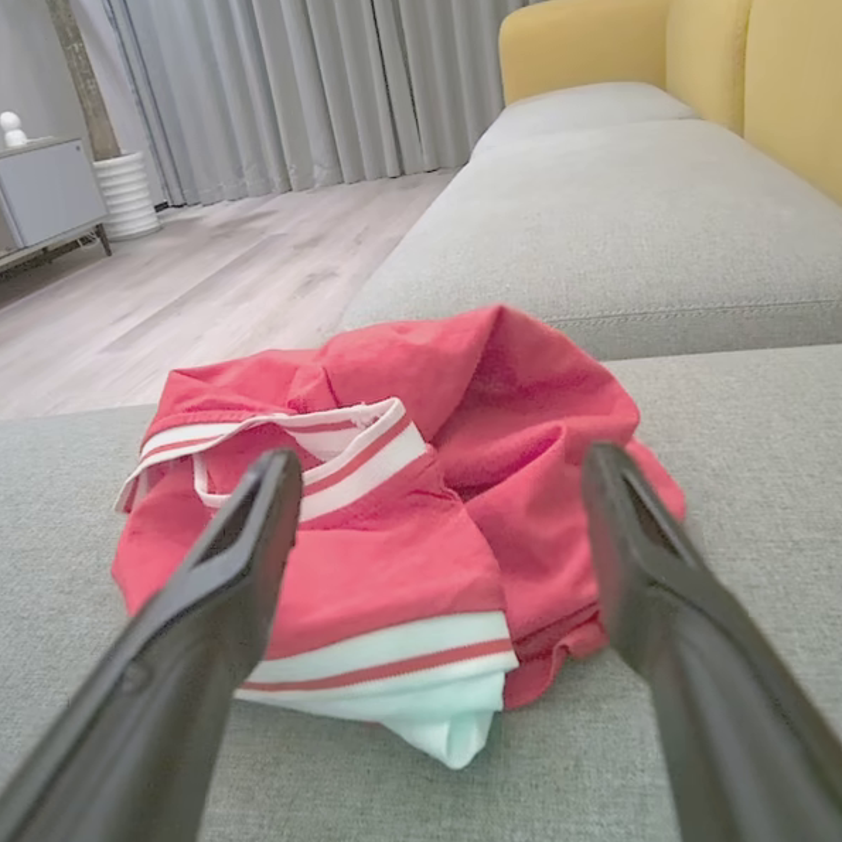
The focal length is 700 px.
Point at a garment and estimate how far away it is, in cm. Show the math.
Location: (389, 514)
Endpoints: (271, 704), (509, 307)
Size in the image = sqrt((509 - 271)^2 + (704 - 307)^2) = 463 px
Actual size ≈ 15.1 cm
Depth = focal length * actual size / size in the image = 700 * 15.1 / 463 = 22.8 cm
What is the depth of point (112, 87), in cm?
360.4
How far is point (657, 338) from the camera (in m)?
0.608
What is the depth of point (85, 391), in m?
1.602
